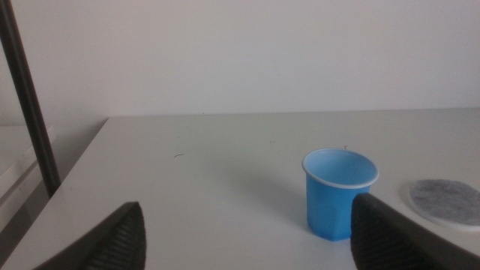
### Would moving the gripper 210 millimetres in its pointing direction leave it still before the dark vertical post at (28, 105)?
Yes

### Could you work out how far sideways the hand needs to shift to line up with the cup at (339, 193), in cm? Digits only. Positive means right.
8.6

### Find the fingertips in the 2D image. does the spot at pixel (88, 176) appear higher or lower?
Higher

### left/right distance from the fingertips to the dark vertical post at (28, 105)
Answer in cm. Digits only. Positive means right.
-24.5

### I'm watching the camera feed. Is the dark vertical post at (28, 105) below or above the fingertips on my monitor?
Above

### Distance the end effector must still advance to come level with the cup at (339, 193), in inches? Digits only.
6.6

